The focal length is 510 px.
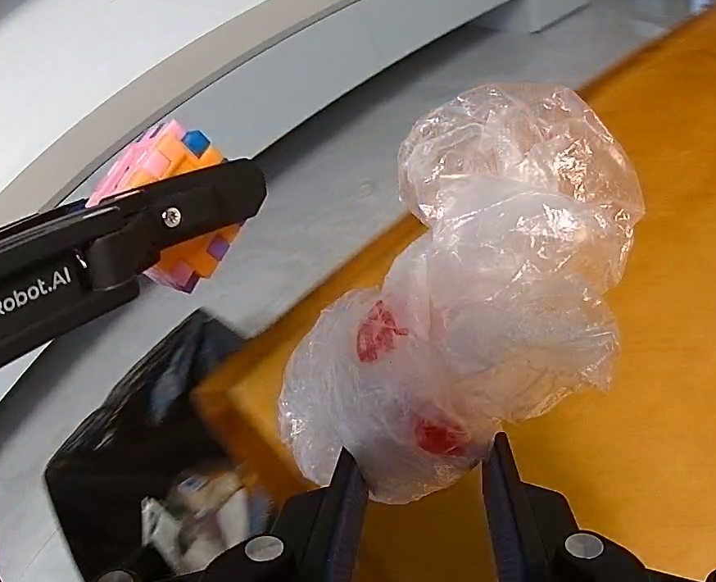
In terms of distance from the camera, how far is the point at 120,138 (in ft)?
2.439

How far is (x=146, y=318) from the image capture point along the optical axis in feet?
3.259

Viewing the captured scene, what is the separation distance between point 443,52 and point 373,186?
64.6 cm

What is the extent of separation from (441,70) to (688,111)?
1122mm

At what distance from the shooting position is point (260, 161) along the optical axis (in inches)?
48.78

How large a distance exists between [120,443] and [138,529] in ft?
0.425

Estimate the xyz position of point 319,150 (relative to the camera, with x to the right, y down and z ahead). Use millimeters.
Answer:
(-97, -339, 1187)

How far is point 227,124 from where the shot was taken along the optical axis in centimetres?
86.8

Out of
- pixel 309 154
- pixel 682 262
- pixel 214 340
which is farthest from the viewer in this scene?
pixel 309 154

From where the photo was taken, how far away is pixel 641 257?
225mm

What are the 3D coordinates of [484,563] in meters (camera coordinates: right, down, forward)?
(0.045, 0.101, 0.162)

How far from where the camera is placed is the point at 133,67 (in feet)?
3.029

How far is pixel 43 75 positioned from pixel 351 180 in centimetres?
70.7

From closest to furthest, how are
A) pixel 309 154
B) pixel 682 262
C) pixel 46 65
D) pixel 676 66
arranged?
pixel 682 262
pixel 676 66
pixel 46 65
pixel 309 154

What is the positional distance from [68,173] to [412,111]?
0.808m

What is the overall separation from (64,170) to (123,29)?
349 millimetres

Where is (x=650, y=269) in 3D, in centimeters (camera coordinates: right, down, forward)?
(14.3, -1.3, 21.9)

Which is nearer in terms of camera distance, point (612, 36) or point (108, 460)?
point (108, 460)

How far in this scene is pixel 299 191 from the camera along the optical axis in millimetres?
1099

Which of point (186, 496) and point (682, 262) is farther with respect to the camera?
point (186, 496)

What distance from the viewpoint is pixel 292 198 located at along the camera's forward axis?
1.088m

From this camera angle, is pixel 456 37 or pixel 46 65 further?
pixel 456 37

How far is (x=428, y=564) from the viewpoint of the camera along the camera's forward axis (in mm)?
168
